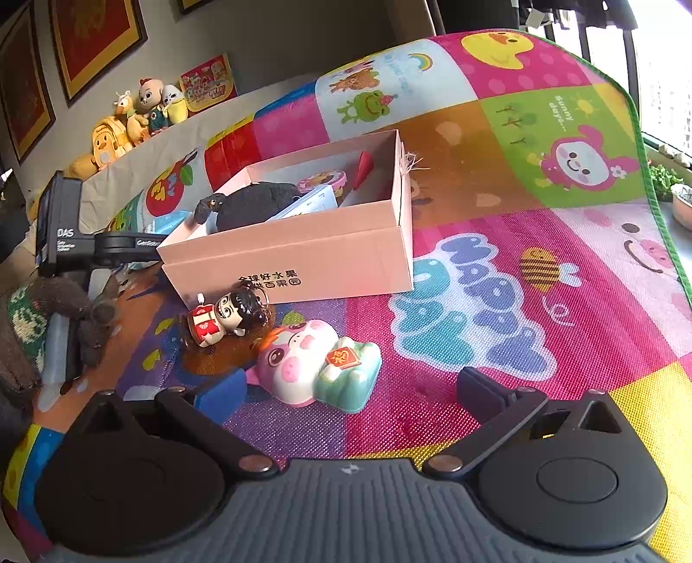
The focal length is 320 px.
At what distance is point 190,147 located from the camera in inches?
40.08

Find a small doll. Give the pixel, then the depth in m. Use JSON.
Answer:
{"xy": [225, 314], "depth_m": 0.209}

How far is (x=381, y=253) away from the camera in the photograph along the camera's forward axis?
19.8 centimetres

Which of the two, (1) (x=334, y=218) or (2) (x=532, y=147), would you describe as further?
(2) (x=532, y=147)

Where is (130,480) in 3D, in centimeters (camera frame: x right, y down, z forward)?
(-3.9, 3.4, 4.0)

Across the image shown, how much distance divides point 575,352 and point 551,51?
0.46 meters

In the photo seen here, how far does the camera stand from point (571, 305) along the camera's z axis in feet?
0.56

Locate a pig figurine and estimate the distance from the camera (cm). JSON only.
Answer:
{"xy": [315, 368], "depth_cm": 14.5}

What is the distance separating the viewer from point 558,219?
0.25 m

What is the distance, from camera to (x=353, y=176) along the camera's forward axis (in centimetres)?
32.8

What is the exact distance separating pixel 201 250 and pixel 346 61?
1115 millimetres

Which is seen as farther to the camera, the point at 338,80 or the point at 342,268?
the point at 338,80

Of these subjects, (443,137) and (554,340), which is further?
(443,137)

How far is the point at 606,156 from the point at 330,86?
14.93 inches

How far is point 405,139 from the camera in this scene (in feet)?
1.19

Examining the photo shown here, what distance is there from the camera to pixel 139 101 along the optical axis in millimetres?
1051

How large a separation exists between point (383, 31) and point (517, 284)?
3.799 feet

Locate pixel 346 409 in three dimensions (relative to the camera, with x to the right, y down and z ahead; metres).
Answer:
(-0.002, 0.055, 0.145)

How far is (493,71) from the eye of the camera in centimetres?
32.6
